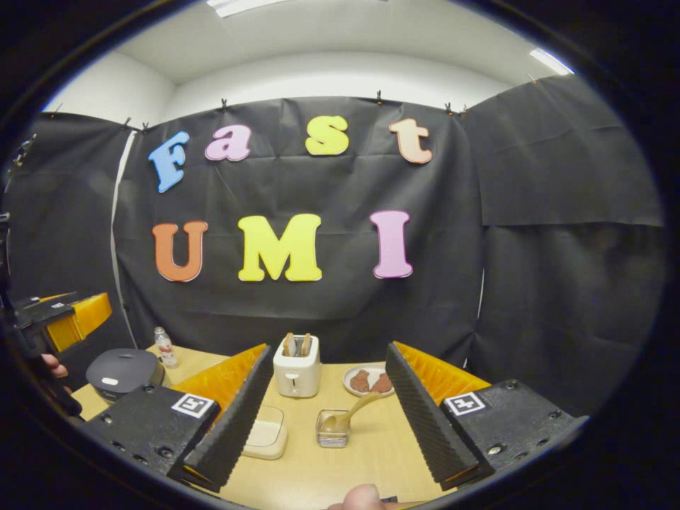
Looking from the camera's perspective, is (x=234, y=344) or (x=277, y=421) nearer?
(x=277, y=421)

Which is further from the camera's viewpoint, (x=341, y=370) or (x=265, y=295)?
(x=265, y=295)

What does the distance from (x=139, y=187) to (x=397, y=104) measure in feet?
4.812

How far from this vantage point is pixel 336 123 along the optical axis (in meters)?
0.971

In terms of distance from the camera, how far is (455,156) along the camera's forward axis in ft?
3.159

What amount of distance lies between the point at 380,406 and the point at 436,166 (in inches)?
44.73

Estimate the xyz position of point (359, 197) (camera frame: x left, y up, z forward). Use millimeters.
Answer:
(-87, 284, 958)

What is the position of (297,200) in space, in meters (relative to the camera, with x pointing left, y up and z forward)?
(0.183, 0.271, 0.949)

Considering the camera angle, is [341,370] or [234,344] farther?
[234,344]

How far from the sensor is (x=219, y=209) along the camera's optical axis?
0.912 m

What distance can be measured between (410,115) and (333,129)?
1.501 feet

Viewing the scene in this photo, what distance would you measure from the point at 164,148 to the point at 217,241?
707 mm

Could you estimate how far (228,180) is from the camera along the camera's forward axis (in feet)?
3.013

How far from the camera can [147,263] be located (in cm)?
80.3

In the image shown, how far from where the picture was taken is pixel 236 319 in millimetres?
899

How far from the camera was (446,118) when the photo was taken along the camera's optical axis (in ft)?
3.217

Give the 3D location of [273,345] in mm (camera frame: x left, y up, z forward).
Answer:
(292, -454, 905)

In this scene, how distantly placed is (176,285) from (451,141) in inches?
63.73

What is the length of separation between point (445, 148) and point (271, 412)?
1440mm

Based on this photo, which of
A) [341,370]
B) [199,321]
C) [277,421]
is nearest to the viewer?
[277,421]

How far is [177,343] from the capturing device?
0.854 meters

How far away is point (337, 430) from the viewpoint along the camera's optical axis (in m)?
0.364

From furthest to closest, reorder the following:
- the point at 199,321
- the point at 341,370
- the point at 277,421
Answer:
the point at 199,321, the point at 341,370, the point at 277,421
